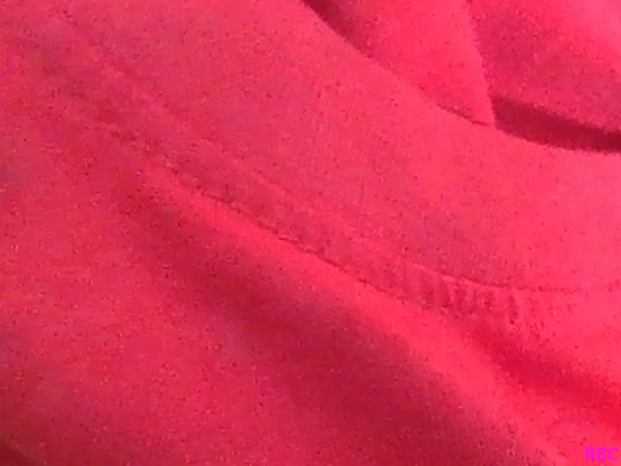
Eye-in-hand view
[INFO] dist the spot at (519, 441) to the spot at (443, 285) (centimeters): 2.2
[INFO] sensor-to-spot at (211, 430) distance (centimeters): 8.3
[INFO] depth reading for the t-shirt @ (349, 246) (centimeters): 9.0
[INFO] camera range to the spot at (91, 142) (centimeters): 8.2
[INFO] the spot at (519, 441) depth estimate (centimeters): 9.0
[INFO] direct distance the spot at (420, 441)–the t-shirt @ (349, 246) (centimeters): 2.5
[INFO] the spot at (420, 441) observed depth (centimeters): 8.9
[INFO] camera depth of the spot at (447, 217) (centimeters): 9.5
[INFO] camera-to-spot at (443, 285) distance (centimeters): 9.4
